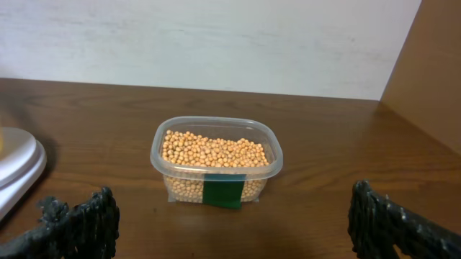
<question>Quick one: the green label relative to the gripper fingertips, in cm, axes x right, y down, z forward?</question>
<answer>(-0.5, 3.1, 17.5)</answer>
